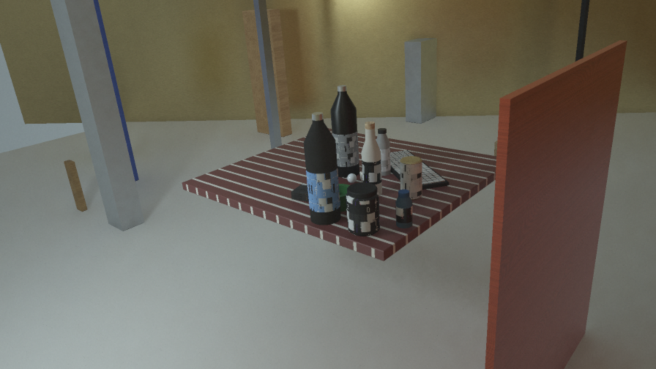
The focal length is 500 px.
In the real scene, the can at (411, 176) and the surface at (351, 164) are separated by 0.29 m, point to point.
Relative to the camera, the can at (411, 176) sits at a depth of 1.50 m.
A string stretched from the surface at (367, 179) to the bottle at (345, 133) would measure 0.21 m.
